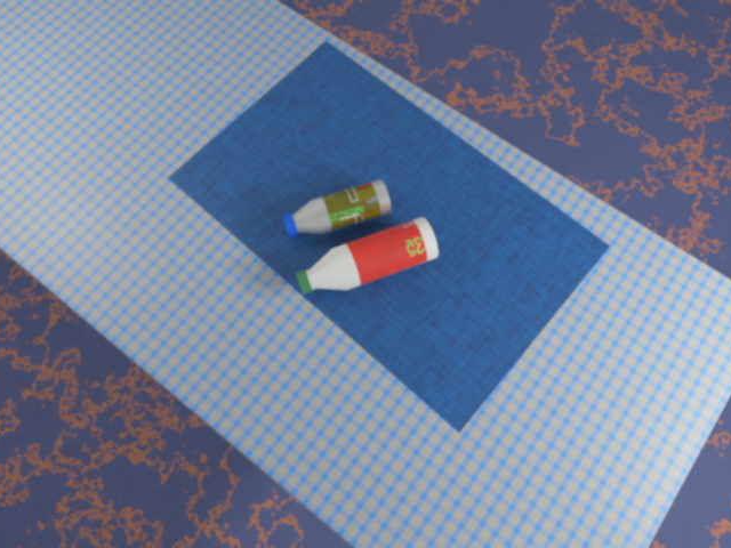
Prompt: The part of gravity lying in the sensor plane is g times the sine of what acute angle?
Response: 21°

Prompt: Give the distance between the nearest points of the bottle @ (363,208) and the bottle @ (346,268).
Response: 3 cm

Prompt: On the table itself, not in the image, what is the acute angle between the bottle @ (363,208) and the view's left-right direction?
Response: 19°

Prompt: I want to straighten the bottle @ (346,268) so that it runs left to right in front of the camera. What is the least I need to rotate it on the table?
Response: 21°

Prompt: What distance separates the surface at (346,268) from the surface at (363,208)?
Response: 10 cm

